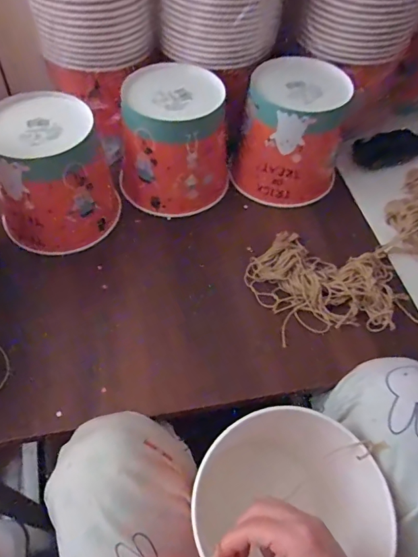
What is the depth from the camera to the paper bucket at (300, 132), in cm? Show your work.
Edge pixels: (309, 57), (274, 207)
Actual size across the view: about 21.5 cm
Apparent size = sqrt((309 - 274)^2 + (207 - 57)^2) = 154 px
Focal length: about 420 px
Distance from the camera = focal length * actual size / apparent size = 420 * 21.5 / 154 = 58.6 cm
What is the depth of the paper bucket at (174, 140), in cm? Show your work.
Edge pixels: (174, 62), (174, 218)
Actual size across the view: about 21.5 cm
Apparent size = 218 - 62 = 156 px
Distance from the camera = focal length * actual size / apparent size = 420 * 21.5 / 156 = 57.9 cm
